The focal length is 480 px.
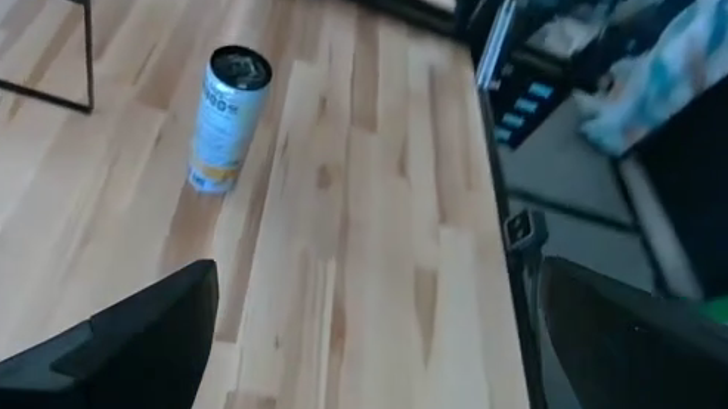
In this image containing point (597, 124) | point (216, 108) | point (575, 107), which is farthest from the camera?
point (575, 107)

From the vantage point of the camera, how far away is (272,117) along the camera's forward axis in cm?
59.9

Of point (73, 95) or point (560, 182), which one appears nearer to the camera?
point (73, 95)

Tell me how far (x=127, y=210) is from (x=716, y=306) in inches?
87.49

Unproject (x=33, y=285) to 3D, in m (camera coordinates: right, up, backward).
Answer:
(-0.280, -0.069, -0.386)

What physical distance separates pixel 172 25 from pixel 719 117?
2285mm

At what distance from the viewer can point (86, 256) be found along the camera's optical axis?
41.7 centimetres

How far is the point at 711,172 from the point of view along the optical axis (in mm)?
2098

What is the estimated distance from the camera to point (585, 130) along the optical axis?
238.2cm

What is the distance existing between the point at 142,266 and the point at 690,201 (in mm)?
2386

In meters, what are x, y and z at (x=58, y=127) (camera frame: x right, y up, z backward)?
(-0.316, 0.079, -0.472)

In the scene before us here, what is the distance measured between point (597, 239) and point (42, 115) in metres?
2.096

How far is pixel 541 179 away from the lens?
2145 millimetres

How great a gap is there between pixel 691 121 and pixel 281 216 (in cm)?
230.3

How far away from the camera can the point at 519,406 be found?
51.3cm

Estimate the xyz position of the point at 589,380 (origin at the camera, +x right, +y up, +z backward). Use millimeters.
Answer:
(41, -32, -90)

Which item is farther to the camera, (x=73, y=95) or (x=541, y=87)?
(x=541, y=87)

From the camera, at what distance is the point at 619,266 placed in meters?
2.045

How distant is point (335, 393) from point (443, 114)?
45.9cm

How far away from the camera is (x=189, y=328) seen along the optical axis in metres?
0.089

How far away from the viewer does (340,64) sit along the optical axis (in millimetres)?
711

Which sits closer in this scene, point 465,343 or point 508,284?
point 465,343

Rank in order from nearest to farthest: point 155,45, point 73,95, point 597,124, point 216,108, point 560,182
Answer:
point 216,108, point 73,95, point 155,45, point 560,182, point 597,124
